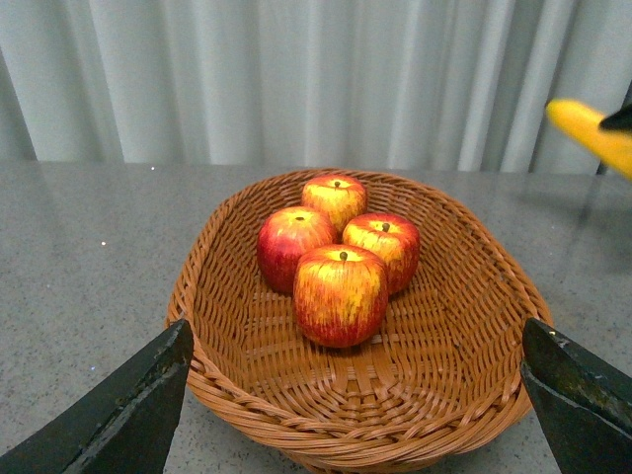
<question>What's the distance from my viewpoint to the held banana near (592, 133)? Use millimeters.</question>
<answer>390 mm</answer>
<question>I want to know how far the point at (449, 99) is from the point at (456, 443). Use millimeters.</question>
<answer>585 mm</answer>
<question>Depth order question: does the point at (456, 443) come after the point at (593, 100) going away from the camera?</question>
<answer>no</answer>
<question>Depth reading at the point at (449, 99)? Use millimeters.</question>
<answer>628 mm</answer>
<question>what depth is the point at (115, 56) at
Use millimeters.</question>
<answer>589 mm</answer>
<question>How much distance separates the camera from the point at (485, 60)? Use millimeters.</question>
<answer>578 mm</answer>
